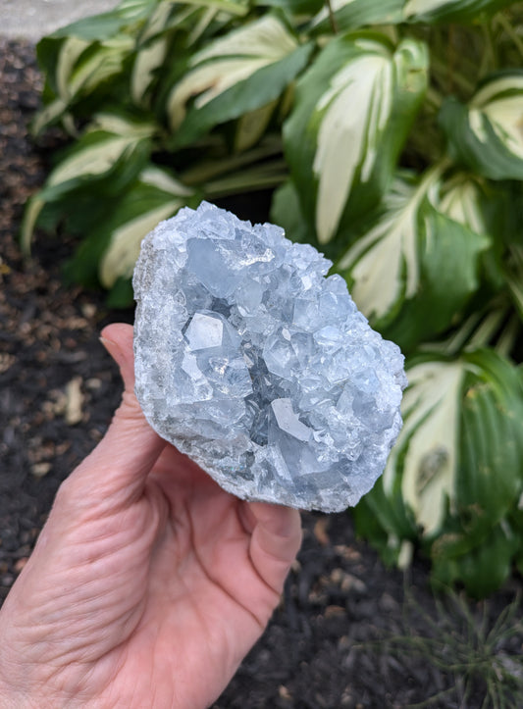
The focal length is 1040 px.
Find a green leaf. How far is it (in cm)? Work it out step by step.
Location: (352, 126)
Endpoints: (317, 237), (384, 37)
Span in pixels = sqrt((384 - 317)**2 + (237 - 37)**2) = 211 px
Physical span ~ 14.0 cm
Distance = focal length * physical span / span in pixels = 1040 * 14.0 / 211 = 69.0 cm
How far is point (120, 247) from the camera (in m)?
0.819
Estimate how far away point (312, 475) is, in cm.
45.2
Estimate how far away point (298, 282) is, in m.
0.453
